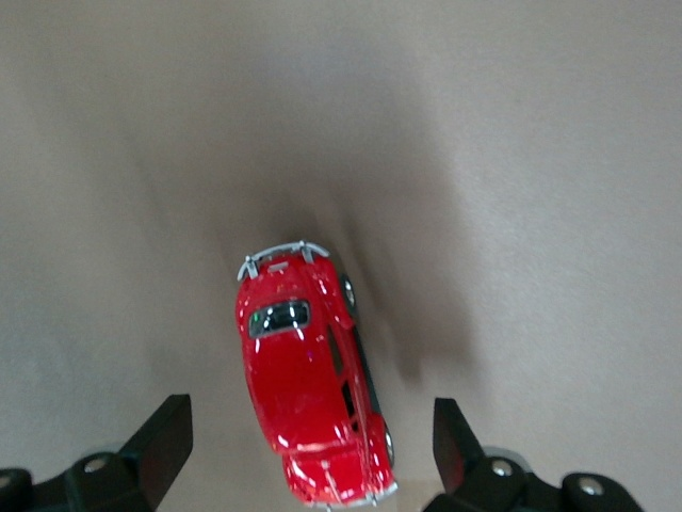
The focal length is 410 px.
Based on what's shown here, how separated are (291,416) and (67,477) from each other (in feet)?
0.221

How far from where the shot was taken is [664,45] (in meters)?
0.146

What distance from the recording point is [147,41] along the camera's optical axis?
0.169m

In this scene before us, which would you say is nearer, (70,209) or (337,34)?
(337,34)

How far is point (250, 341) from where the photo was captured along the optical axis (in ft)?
0.490

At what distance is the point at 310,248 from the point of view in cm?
16.4

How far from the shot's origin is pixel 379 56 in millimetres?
158

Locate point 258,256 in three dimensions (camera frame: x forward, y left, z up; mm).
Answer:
(166, 34, 0)

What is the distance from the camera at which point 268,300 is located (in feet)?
0.496

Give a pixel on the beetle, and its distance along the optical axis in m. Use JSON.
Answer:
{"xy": [309, 372], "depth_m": 0.146}

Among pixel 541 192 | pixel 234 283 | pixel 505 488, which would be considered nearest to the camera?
pixel 505 488

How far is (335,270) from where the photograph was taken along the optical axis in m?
0.160

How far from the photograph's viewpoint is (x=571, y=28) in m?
0.148

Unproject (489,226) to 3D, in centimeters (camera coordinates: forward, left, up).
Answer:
(16.2, -5.8, 1.2)

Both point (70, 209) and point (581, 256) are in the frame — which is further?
point (70, 209)

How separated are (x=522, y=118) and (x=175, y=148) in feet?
0.461

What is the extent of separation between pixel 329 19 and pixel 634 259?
5.89 inches

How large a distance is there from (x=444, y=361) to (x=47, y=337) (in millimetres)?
186
